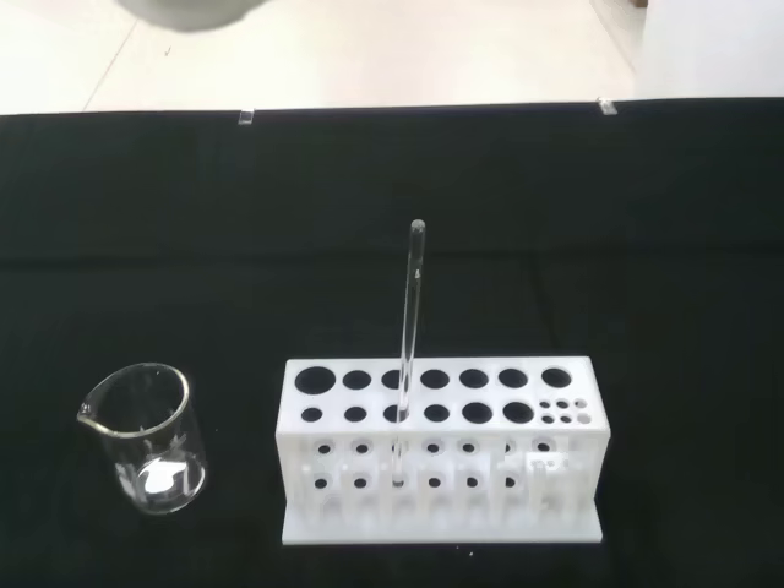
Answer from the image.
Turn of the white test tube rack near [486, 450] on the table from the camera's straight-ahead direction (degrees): 88
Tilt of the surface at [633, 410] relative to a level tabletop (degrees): 0
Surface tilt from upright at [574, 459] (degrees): 3
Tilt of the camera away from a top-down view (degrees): 49
